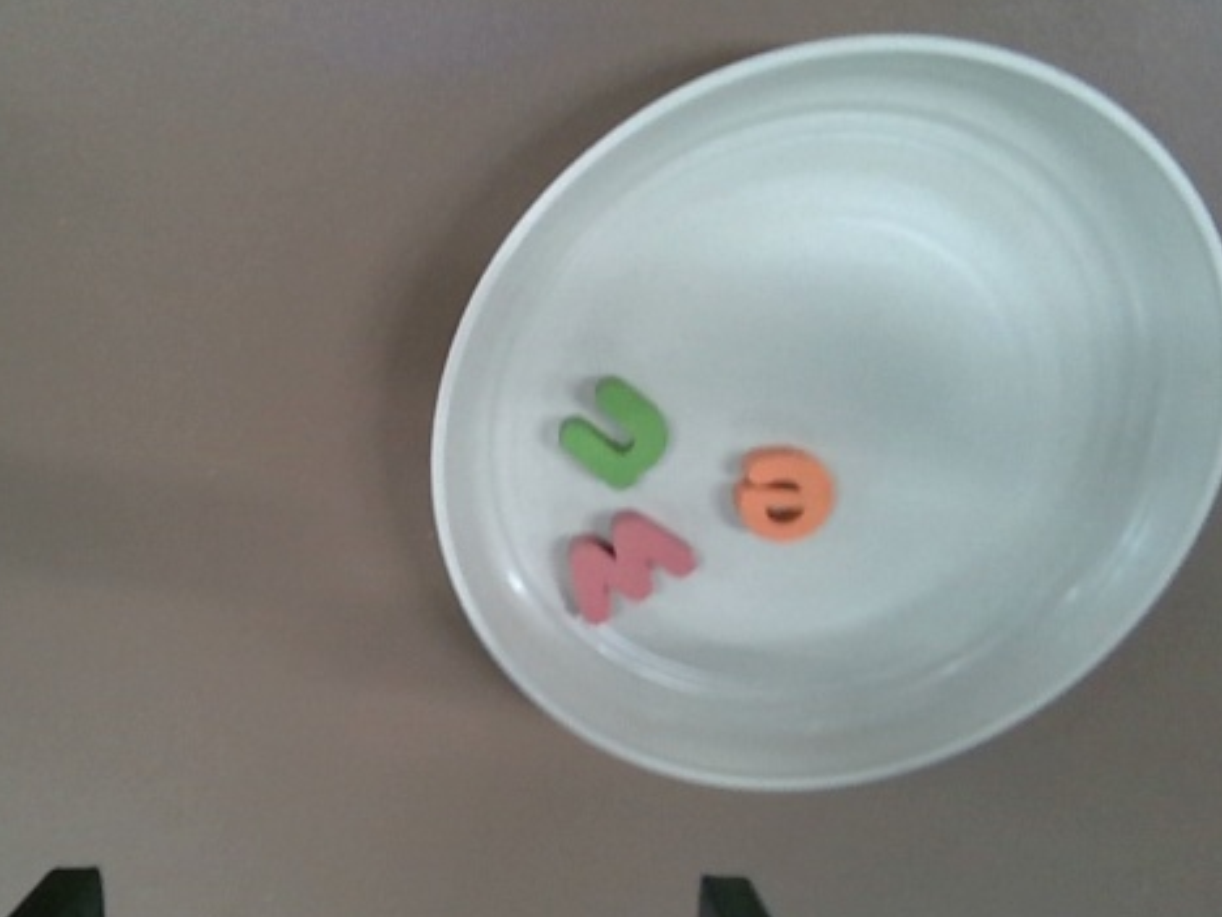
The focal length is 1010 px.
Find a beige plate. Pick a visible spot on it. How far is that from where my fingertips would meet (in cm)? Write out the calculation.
Where the fingertips would meet: pixel (409, 897), depth ≈ 16.4 cm
Beige plate: pixel (1097, 291), depth ≈ 24.6 cm
Ahead = object depth - fingertip depth = 24.6 - 16.4 = 8.2 cm
Right of the fingertips ≈ 16.4 cm
Down from the fingertips ≈ -11.8 cm
Straight-line distance = √(ahead² + right² + down²) = √(8.2² + 16.4² + (-11.8)²) = 21.8 cm
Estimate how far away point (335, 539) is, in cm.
29.3
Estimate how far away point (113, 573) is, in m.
0.299
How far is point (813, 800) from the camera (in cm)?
32.8
